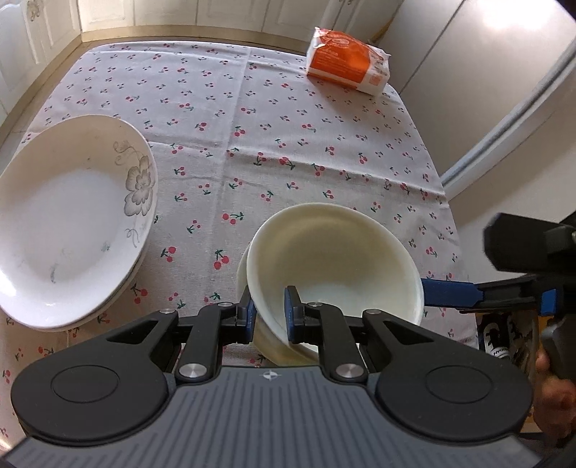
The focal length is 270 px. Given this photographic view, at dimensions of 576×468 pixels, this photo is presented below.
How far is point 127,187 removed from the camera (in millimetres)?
170

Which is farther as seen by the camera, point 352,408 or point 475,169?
point 475,169

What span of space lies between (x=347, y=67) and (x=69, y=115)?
1.221 feet

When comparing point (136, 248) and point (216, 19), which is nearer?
point (136, 248)

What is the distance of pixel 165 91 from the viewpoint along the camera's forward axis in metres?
0.263

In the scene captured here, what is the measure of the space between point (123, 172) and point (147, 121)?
9.8 cm

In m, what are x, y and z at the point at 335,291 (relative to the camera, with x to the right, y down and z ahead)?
(0.037, 0.045, 0.174)

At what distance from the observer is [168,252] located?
19.0 cm

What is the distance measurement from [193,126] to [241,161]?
0.221 feet

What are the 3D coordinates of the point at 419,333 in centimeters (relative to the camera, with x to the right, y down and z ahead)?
(4.6, 3.6, 7.3)

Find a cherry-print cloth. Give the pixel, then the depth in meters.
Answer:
(252, 126), 0.268 meters

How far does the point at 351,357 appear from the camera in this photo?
2.51 inches

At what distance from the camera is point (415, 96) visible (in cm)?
73.9

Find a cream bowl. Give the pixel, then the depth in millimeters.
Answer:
(338, 259), 177 millimeters

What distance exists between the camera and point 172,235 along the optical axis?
0.645ft

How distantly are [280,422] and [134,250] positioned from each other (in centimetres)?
13.9

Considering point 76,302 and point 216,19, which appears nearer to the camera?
point 76,302

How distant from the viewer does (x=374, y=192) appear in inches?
10.48

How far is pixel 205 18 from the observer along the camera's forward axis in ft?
3.583
